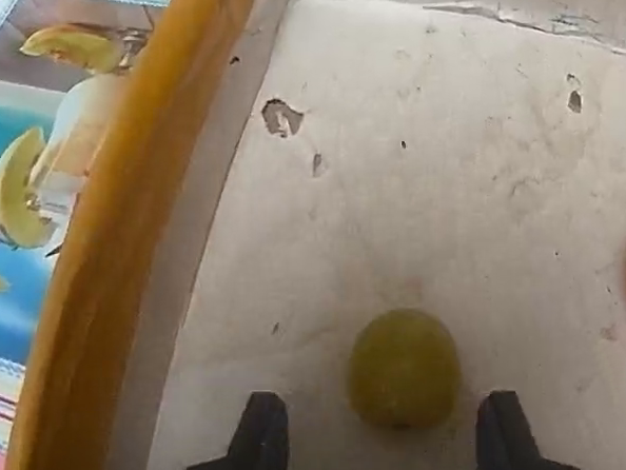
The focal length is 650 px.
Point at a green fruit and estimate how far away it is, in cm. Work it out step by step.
Location: (403, 369)
Edge pixels: (404, 308), (404, 431)
Span in pixels = 431 − 308 = 123 px
Actual span ≈ 2.7 cm
Depth = focal length × actual span ÷ span in pixels = 650 × 2.7 ÷ 123 = 14.3 cm
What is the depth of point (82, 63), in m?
0.181
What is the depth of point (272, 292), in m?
0.146
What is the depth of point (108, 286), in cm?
10.7
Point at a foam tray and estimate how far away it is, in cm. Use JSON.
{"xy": [103, 192], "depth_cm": 10.5}
